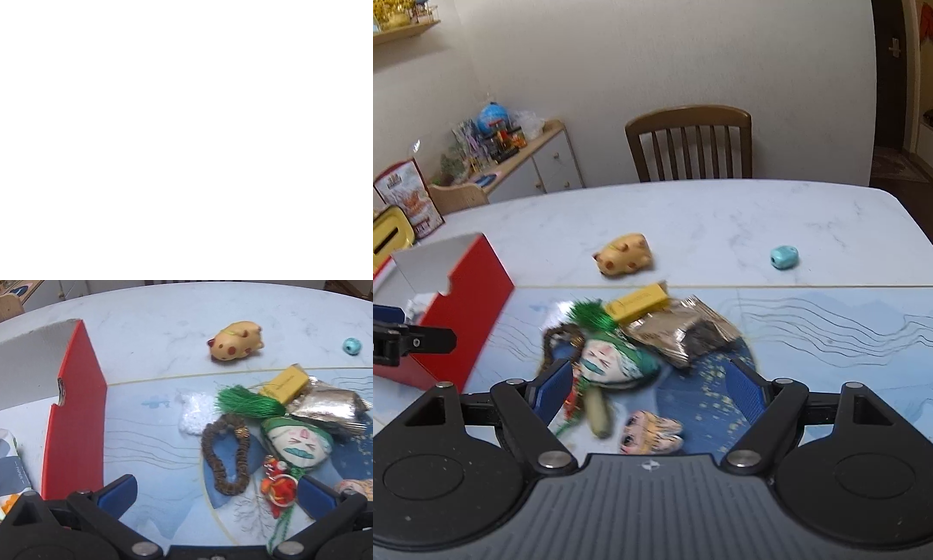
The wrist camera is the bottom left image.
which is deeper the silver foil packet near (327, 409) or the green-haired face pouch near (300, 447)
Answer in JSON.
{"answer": "silver foil packet"}
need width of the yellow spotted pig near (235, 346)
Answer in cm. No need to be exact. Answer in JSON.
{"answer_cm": 5}
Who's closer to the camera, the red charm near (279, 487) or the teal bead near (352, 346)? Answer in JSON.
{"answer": "red charm"}
